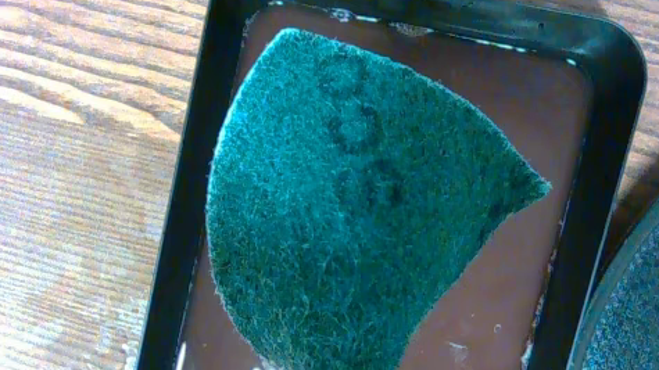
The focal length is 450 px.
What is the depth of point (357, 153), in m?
0.076
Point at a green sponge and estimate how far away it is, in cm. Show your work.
Location: (371, 179)
Edge pixels: (217, 147), (433, 302)
Apparent span = √((433 − 217)² + (302 − 147)²) = 266 px
Real span ≈ 4.6 cm
Depth = focal length × real span ÷ apparent span = 450 × 4.6 ÷ 266 = 7.8 cm
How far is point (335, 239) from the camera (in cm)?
7.3
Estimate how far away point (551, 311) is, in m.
0.210
